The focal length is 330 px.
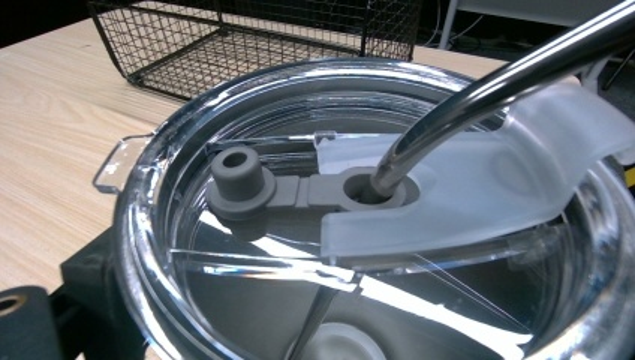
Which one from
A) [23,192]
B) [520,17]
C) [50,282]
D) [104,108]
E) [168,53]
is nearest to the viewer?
[50,282]

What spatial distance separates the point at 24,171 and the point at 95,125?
81mm

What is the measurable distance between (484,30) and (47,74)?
88.97 inches

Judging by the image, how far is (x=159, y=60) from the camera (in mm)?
454

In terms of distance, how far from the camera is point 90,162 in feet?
1.021

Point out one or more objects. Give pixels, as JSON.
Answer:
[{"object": "grey rubber grommet", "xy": [366, 192]}, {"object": "small grey plug", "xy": [237, 180]}, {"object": "metal straw", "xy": [509, 83]}]

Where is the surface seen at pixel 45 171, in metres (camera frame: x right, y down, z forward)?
(-0.254, -0.007, 0.303)

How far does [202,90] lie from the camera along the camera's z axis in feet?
1.325

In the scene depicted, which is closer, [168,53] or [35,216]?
[35,216]

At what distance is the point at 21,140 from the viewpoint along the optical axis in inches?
13.29

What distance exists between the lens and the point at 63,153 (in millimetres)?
321

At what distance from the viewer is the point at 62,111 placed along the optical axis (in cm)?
37.7

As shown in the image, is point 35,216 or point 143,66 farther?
point 143,66

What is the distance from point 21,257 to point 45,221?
0.033 metres

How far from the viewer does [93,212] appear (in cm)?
26.8

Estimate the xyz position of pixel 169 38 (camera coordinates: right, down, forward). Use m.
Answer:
(-0.237, -0.227, 0.521)

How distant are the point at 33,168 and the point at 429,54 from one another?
0.491 metres

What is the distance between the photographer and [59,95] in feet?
1.322
